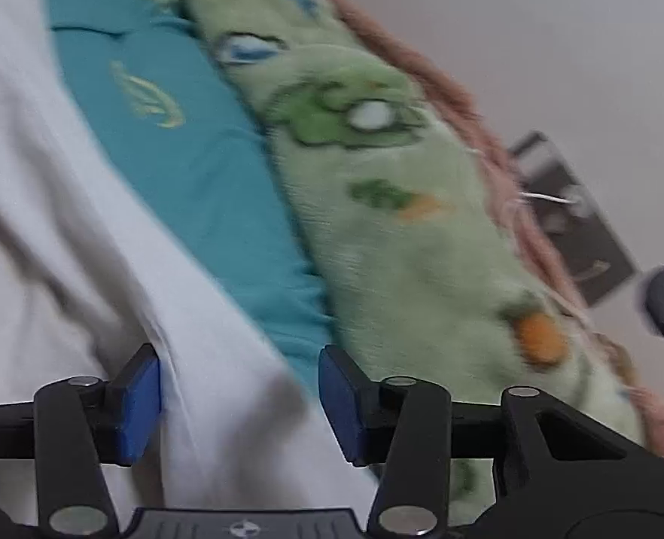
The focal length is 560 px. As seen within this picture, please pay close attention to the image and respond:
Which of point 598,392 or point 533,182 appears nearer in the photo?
point 598,392

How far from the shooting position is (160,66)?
46.3 centimetres

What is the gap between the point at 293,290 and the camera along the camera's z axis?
0.392 m

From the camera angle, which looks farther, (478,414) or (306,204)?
(306,204)

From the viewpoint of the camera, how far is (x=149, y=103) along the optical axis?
408mm

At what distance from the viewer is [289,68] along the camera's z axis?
21.75 inches

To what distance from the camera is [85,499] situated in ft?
0.209

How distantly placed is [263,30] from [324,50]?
0.072 metres

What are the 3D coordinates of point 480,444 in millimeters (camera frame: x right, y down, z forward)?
(28, 32, 98)

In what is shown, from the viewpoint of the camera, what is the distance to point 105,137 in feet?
1.020

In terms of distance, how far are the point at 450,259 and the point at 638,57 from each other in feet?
1.928

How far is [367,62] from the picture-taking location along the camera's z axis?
597 mm

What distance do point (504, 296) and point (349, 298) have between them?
0.369 feet

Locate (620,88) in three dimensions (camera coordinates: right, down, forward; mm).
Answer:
(443, -256, 733)

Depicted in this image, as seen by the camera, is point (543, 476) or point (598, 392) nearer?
point (543, 476)

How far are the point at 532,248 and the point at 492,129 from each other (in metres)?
0.369

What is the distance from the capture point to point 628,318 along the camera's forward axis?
70.5 centimetres
